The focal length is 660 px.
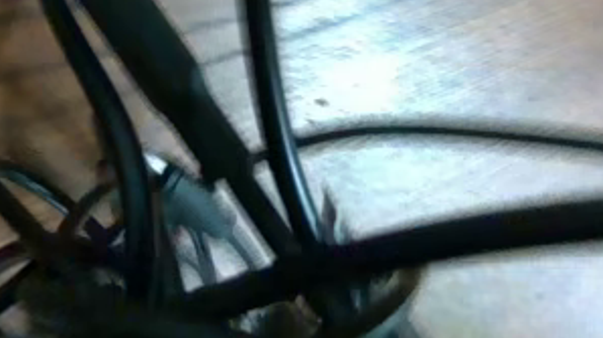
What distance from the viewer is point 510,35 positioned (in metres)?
0.205

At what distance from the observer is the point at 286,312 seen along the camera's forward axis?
0.091 metres

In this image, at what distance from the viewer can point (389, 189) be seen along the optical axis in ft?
0.672

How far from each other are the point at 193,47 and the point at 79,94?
0.027m

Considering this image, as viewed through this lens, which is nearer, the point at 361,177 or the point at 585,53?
the point at 361,177

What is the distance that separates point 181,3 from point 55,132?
0.125 ft

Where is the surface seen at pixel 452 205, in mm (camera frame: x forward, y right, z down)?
(227, 48, 11)

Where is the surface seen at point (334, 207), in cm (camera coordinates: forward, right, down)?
(19.3, 0.9, 1.1)

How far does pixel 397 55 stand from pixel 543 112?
77 mm

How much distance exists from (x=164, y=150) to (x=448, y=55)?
0.090m

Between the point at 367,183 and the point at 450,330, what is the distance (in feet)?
0.309

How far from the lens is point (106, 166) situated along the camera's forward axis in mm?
143

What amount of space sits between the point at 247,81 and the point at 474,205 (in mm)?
111

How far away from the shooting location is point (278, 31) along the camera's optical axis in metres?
0.154

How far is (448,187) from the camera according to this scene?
22.1 centimetres

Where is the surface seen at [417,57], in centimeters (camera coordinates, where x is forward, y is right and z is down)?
(18.6, 3.1, -3.1)

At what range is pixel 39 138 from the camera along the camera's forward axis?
0.131 meters

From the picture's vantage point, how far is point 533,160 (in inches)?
9.56

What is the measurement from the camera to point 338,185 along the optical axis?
7.50 inches
